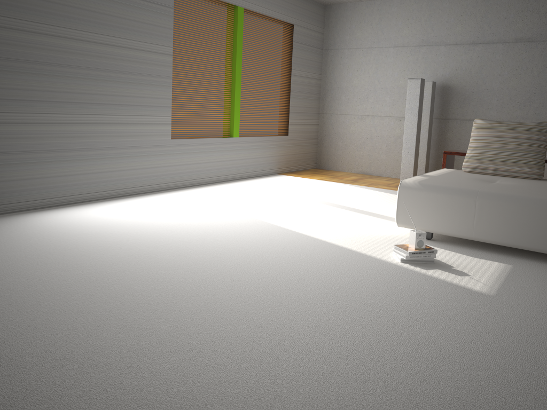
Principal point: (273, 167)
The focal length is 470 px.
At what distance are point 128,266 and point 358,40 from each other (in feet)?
22.1

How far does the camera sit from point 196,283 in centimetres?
296

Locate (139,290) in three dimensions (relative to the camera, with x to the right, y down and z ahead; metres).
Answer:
(-0.80, 0.73, 2.80)

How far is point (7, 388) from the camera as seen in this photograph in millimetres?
1798

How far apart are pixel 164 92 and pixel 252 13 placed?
247 cm

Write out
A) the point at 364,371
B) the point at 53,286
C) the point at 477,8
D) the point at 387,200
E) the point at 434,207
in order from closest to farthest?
the point at 364,371, the point at 53,286, the point at 434,207, the point at 387,200, the point at 477,8

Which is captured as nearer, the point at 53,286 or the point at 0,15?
the point at 53,286

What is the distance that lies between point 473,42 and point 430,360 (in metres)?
6.62

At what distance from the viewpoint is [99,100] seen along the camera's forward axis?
5.19m

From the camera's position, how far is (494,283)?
126 inches

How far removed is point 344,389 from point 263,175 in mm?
6089

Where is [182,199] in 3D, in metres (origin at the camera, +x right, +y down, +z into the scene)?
(-1.07, 0.39, 5.58)

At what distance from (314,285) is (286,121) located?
19.5 ft

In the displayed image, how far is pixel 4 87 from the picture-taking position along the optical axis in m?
4.36

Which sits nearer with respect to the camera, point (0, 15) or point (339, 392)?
point (339, 392)

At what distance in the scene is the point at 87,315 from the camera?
2.44 meters

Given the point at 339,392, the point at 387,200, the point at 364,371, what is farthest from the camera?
the point at 387,200

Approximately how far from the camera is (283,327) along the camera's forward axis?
241cm

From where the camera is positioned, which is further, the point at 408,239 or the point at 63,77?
the point at 63,77

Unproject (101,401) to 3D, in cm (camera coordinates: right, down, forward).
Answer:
(-64, 87, 175)

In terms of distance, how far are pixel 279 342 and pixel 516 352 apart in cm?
114

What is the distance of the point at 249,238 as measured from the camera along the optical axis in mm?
4051

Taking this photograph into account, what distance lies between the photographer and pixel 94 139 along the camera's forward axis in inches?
205
